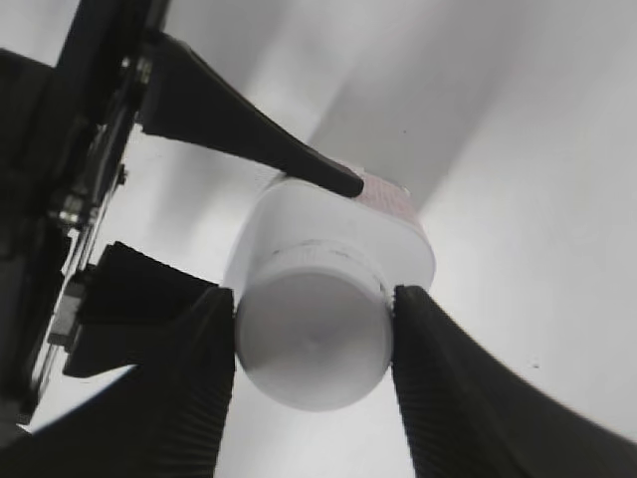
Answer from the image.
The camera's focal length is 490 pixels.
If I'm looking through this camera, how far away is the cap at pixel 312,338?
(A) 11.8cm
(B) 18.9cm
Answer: (A) 11.8cm
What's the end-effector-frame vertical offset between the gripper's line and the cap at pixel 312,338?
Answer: down 0.1cm
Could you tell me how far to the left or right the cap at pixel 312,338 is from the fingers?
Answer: left 0.1cm
